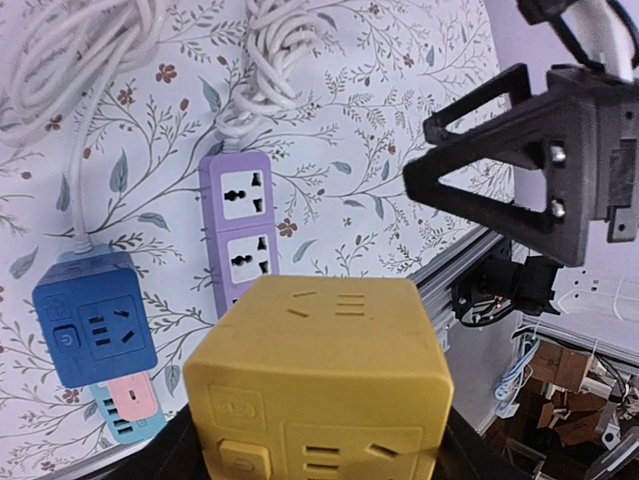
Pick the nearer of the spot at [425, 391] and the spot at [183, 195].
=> The spot at [425, 391].
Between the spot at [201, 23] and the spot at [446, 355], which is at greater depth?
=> The spot at [446, 355].
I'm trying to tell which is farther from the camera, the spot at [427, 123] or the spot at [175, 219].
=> The spot at [175, 219].
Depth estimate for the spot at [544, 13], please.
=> Approx. 10 centimetres.
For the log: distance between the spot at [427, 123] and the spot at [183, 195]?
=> Approx. 18 centimetres.
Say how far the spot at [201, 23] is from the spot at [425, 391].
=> Approx. 29 centimetres.
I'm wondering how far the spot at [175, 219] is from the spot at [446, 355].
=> Approx. 46 centimetres.
